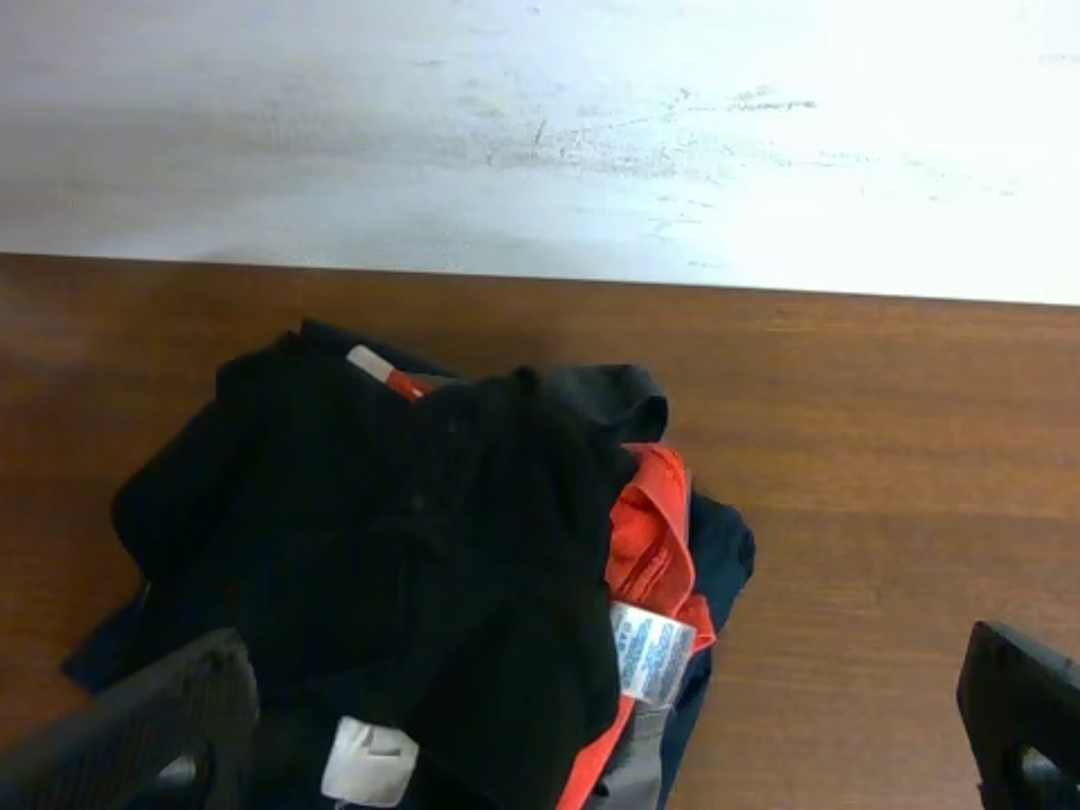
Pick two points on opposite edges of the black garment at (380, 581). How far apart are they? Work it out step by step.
Physical span: about 21.7 cm
Endpoints: (115, 523), (609, 632)
Apparent span = sqrt((609 - 115)^2 + (632 - 523)^2) = 506 px
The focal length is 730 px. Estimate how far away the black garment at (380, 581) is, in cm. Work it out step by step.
Distance from the camera = focal length * physical span / apparent span = 730 * 21.7 / 506 = 31.3 cm
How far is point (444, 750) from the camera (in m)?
0.264
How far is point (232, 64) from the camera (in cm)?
32.0
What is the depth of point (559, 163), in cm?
37.9
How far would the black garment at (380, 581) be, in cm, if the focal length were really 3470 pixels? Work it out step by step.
Distance from the camera = focal length * physical span / apparent span = 3470 * 21.7 / 506 = 148.8 cm
